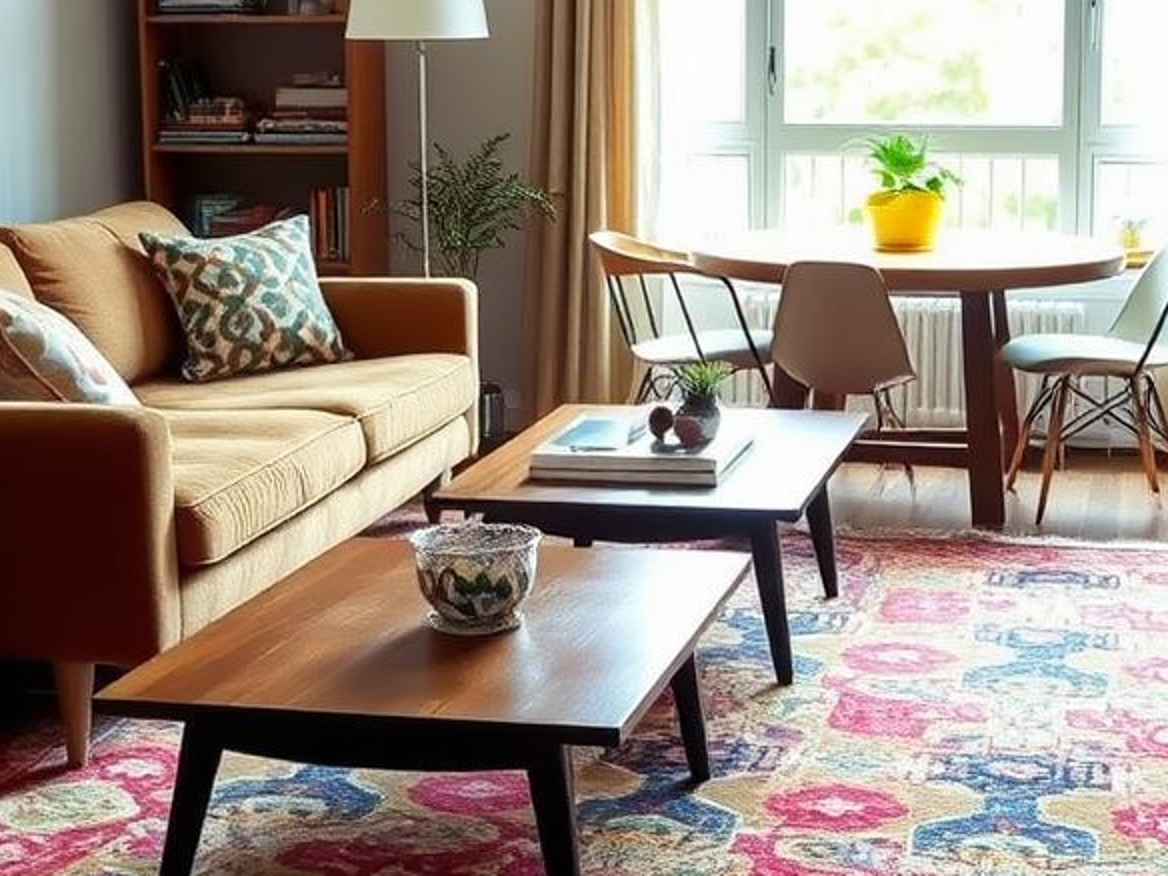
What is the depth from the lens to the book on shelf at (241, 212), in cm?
623.8
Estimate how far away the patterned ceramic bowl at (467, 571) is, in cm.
307.4
